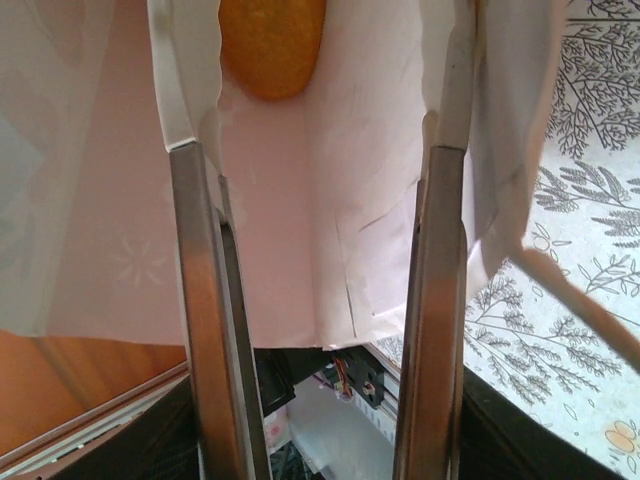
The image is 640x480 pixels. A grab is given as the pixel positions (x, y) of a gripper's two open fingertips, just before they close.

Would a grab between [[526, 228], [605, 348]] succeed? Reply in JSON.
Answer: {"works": true}

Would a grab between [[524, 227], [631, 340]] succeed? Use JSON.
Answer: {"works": true}

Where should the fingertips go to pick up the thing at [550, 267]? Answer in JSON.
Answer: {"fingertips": [[521, 211], [605, 358]]}

